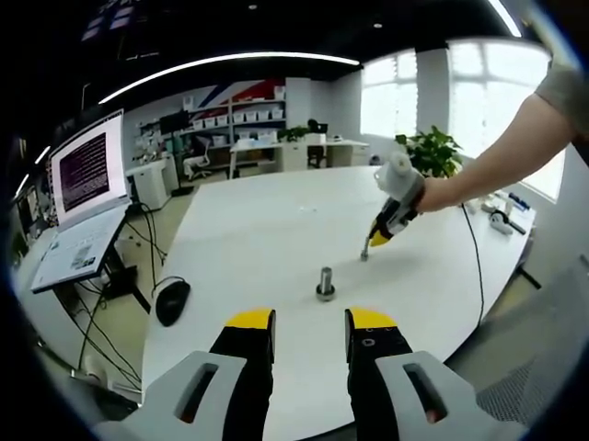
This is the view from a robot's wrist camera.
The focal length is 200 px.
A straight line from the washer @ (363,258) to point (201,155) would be 197.6 in long.
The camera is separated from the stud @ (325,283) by 12.9 in.
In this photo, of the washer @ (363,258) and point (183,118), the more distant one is point (183,118).
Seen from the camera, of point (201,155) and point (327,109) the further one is point (327,109).
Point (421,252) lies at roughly 18.0 in from the camera.
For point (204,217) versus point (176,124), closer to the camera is point (204,217).
